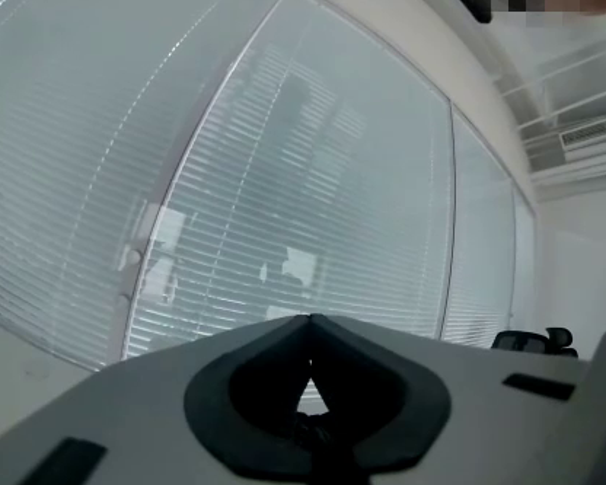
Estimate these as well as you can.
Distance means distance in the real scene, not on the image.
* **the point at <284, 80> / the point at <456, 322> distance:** 1308 millimeters.
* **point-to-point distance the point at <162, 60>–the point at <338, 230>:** 727 millimeters.
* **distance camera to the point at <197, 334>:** 486 millimeters.
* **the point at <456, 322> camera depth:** 954 millimeters.
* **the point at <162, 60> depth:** 433 millimeters.
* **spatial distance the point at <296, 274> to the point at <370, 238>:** 290 millimeters.
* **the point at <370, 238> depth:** 719 millimeters.
